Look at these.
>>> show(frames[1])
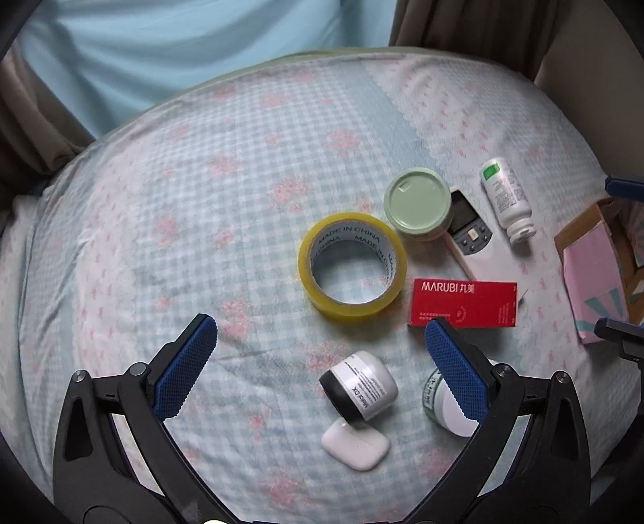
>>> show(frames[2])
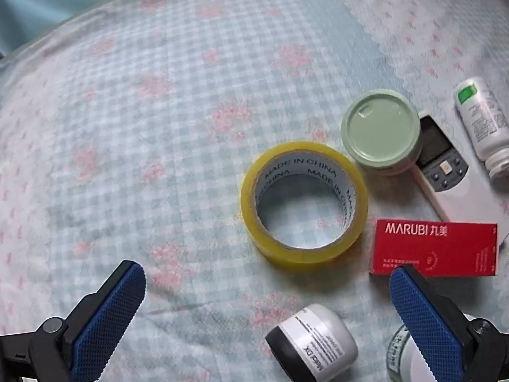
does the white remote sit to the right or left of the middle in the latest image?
right
